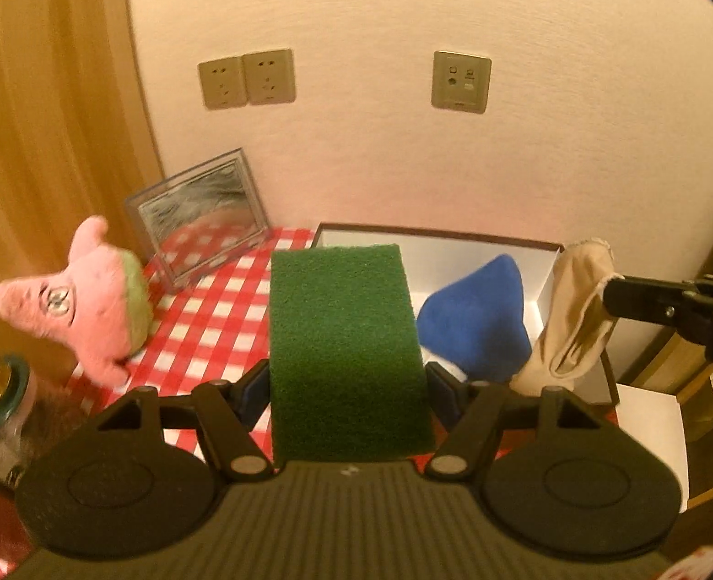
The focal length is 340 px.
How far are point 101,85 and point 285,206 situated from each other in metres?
0.420

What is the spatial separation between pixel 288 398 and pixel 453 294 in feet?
1.024

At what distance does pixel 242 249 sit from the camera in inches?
22.82

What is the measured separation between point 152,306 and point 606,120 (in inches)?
31.93

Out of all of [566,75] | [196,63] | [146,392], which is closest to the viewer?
[146,392]

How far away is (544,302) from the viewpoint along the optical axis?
46.0 centimetres

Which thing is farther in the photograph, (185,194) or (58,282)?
(185,194)

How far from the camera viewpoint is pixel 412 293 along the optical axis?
0.510m

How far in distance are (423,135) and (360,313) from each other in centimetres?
43.4

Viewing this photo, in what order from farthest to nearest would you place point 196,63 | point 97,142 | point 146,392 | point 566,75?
1. point 196,63
2. point 97,142
3. point 566,75
4. point 146,392

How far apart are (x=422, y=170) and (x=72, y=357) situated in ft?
2.120

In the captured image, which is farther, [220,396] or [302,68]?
[302,68]

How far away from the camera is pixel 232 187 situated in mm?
529

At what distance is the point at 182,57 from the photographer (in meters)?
0.425

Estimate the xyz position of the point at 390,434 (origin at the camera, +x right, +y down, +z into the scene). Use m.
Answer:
(0.014, 0.056, 0.125)

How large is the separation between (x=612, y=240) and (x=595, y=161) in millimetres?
179

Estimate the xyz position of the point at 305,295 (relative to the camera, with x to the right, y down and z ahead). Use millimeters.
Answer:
(-22, 2, 149)

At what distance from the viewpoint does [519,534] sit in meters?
0.040

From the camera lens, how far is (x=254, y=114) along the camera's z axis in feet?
1.633

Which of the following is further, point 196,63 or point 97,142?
point 196,63

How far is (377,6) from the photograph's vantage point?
355 mm

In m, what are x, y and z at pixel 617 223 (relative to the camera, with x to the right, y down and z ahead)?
(0.504, -0.125, 0.507)

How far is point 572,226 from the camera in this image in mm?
538
